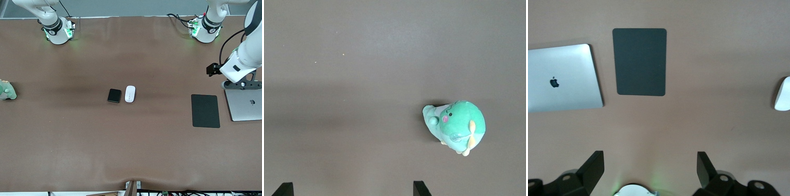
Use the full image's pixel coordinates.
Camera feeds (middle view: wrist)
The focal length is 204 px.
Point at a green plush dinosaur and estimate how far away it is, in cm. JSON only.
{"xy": [455, 127], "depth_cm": 46.6}
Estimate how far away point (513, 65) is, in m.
0.60
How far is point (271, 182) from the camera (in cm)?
68.3
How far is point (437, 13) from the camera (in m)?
0.56
